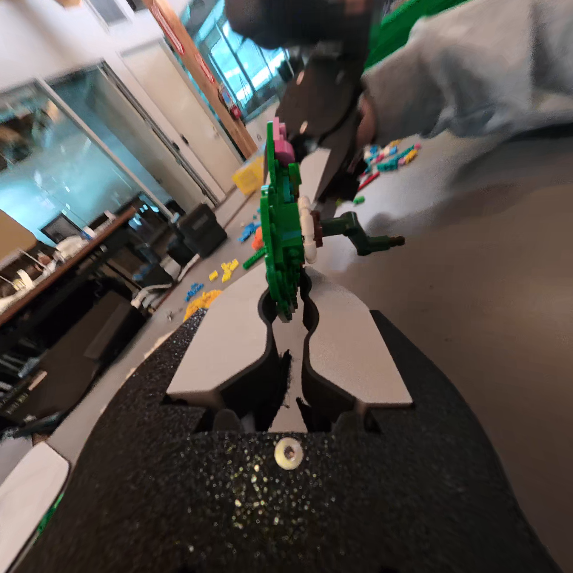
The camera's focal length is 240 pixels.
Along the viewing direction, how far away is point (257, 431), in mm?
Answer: 171 mm.
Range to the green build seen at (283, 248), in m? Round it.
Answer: 0.10 m.
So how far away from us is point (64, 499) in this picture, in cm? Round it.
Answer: 5 cm.
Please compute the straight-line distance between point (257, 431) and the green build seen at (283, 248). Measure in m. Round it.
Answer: 0.14 m.
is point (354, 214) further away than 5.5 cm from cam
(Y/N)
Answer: Y.
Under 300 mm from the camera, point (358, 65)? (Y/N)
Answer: Y.
